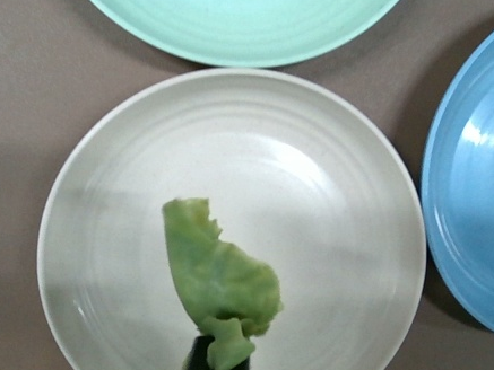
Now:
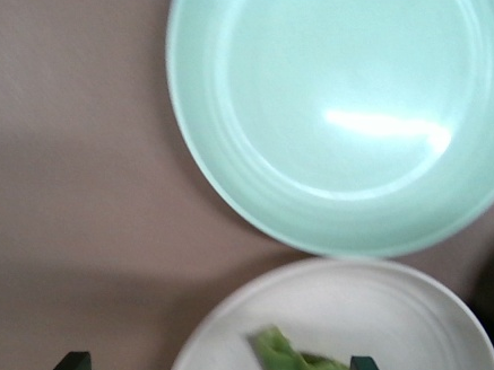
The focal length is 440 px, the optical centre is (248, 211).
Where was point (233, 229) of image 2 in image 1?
[121, 60]
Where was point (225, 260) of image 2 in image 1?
[114, 95]
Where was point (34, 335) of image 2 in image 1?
out of view
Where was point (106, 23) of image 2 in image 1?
out of view
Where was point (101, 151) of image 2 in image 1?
out of view
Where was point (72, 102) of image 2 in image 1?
out of view
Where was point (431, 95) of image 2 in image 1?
out of view
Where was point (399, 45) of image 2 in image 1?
out of view
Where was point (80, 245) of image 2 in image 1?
out of view
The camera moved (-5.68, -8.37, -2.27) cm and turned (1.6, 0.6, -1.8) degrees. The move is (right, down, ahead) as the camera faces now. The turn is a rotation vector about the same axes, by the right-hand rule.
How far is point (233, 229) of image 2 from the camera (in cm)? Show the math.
Match in image 1: (121, 60)
Lens distortion: small
With the camera's turn undone = (121, 60) rotated by (-1.6, -0.6, 1.8) degrees = (122, 69)
Disparity in y = 69 − 229 = -160 px
Pixels from centre = 69 − 211 = -142 px
Depth = (focal length × move down − pixels from centre × move ahead) / disparity = (440 × (-8.37) − (-142) × (-2.27)) / (-160) = (-3682.8 − 322.34) / (-160) = -4005.14 / (-160) = 25.0 cm
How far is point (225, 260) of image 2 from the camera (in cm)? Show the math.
Match in image 1: (114, 95)
Lens distortion: small
With the camera's turn undone = (114, 95) rotated by (-1.6, -0.6, 1.8) degrees = (113, 104)
Disparity in y = 104 − 260 = -156 px
Pixels from centre = 104 − 211 = -107 px
Depth = (focal length × move down − pixels from centre × move ahead) / disparity = (440 × (-8.37) − (-107) × (-2.27)) / (-156) = (-3682.8 − 242.89) / (-156) = -3925.69 / (-156) = 25.2 cm
